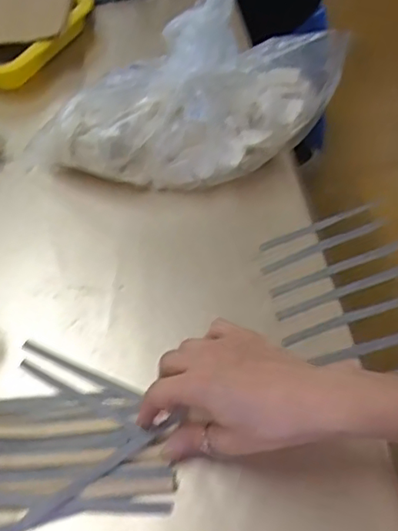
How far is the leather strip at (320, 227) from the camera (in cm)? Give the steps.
Endpoints: (259, 248), (371, 205)
True span: about 11.6 cm
Apparent span = sqrt((371 - 259)^2 + (248 - 205)^2) = 120 px
Focal length: about 570 px
Distance from the camera = focal length * true span / apparent span = 570 * 11.6 / 120 = 55.1 cm
